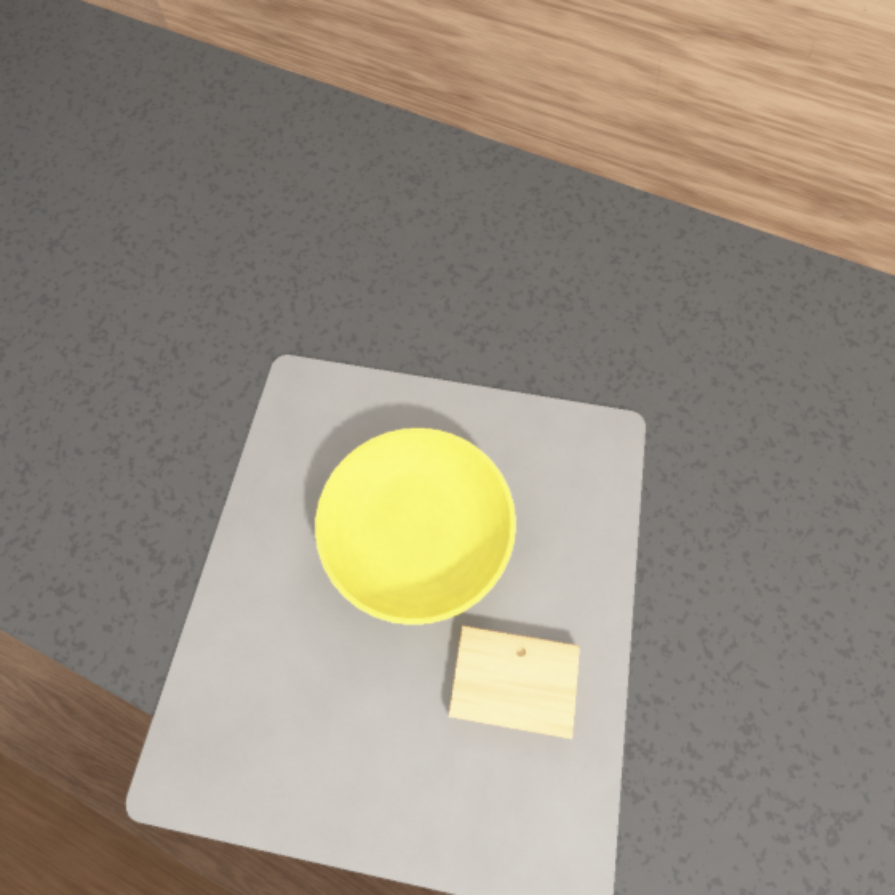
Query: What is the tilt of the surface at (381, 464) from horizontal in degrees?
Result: 42
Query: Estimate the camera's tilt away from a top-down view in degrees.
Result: 21
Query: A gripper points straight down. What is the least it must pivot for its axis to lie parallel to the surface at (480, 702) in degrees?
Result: 90
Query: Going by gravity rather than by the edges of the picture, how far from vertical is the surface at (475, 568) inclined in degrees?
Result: 52
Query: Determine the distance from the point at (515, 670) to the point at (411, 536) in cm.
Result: 10.1
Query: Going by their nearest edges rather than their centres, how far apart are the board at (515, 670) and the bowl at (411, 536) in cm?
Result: 1.4
